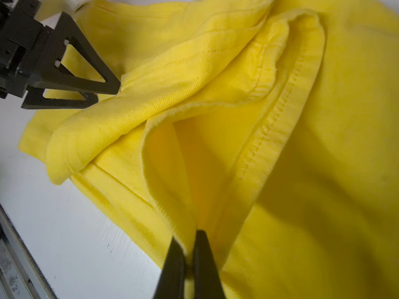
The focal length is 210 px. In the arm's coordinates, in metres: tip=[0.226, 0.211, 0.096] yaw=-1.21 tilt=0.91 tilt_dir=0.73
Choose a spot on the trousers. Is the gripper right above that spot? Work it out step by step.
Trousers: at (367, 104)
Going straight down, the gripper lands at: (224, 231)
Offset right in the picture ≈ 0.102 m
Offset up in the picture ≈ 0.073 m
Picture right, in the arm's axes = (cos(yaw), sin(yaw)) = (cos(-1.21), sin(-1.21)) = (0.353, -0.936)
Picture up, in the arm's axes = (-sin(yaw), cos(yaw)) = (0.936, 0.353)
Move = offset right * picture right + offset up * picture up = 0.102 * (0.353, -0.936) + 0.073 * (0.936, 0.353) = (0.104, -0.070) m
New position = tip + move = (0.226, 0.211) + (0.104, -0.070) = (0.330, 0.141) m
Length of the move = sqrt(0.104^2 + (-0.070)^2) = 0.125 m
Lined up (within 0.02 m)? 0.125 >= 0.02, so no
